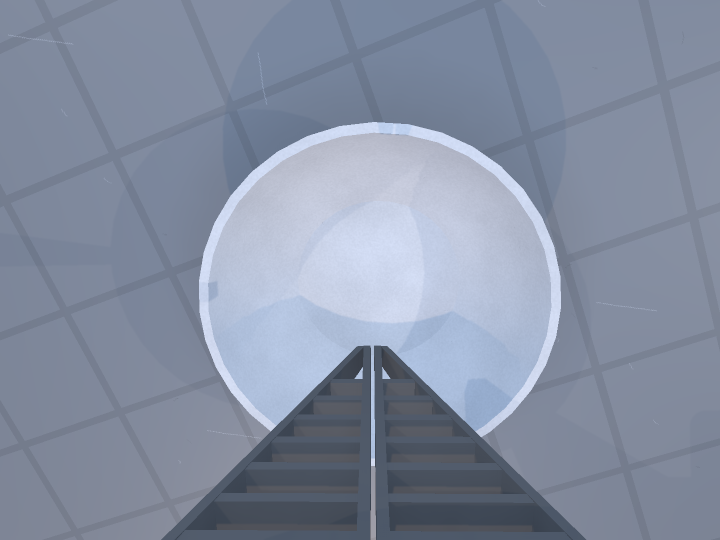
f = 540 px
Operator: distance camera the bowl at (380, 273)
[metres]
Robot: 0.201 m
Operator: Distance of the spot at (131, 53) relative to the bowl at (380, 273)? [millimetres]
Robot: 118 mm
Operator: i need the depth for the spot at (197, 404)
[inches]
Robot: 8.8 in
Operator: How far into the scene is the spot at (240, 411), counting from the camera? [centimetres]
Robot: 22.3 cm
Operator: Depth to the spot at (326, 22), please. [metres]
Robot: 0.183 m
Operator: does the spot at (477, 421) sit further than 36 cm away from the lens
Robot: no
